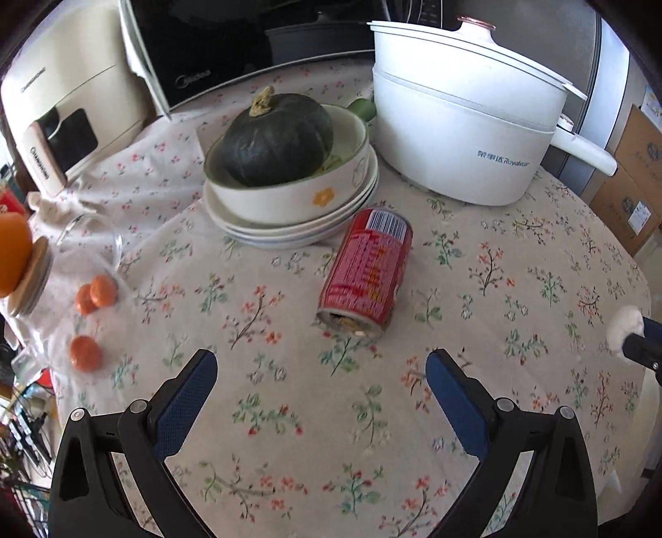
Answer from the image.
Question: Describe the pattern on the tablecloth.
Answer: It has small sprigs of red flowers and green leaves on a pale background.

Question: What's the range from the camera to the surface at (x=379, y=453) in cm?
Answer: about 14 cm

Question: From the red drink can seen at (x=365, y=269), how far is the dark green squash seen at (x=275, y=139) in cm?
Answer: about 11 cm

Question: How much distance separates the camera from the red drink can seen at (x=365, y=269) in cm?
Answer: about 16 cm

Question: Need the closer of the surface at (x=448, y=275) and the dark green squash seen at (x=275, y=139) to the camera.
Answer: the dark green squash seen at (x=275, y=139)

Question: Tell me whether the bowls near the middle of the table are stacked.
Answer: Yes, the bowls are stacked on one another.

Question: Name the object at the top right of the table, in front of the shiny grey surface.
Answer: It is a white electric cooking pot with a lid and a handle.

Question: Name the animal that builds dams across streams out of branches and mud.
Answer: The beaver

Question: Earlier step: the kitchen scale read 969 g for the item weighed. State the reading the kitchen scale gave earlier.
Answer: 969 g

